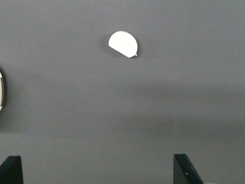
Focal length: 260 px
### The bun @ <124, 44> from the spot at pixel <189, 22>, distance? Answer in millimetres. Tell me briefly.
Straight line: 146 mm.

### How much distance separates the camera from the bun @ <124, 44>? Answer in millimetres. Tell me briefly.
The camera is 531 mm from the bun @ <124, 44>.

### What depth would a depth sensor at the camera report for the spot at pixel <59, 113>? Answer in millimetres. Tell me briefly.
Around 617 mm.

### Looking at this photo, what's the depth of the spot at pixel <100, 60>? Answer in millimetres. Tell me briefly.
Roughly 578 mm from the viewpoint.

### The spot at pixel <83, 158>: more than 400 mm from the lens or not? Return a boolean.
True

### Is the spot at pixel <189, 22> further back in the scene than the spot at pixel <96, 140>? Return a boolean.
False

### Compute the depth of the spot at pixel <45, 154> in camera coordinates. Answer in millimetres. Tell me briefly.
649 mm, roughly.

